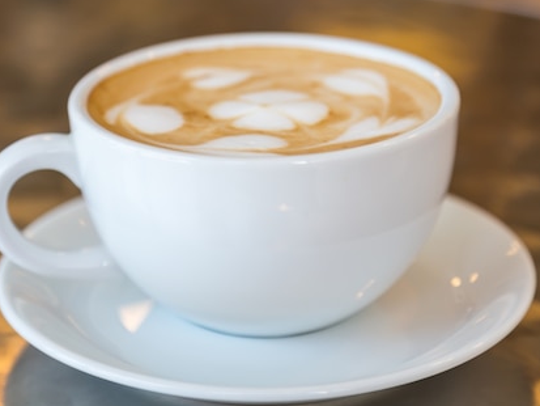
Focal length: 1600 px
Give me a length estimate for the saucer rim at (250, 390). A rough figure will do. Tell me briefly.
Looks like 13 centimeters.
What's the span of the white saucer at (293, 367) along its longest direction? A rough figure will do. Tell me briefly.
14 centimeters or so.
Find the depth of the white coffee cup at (242, 206). A rough figure will do. Tell me briefly.
Depth: 42 centimeters.
wondering how long the cup rim at (272, 39) is
A rough figure will do. Answer in a sentence.
It's about 12 centimeters long.
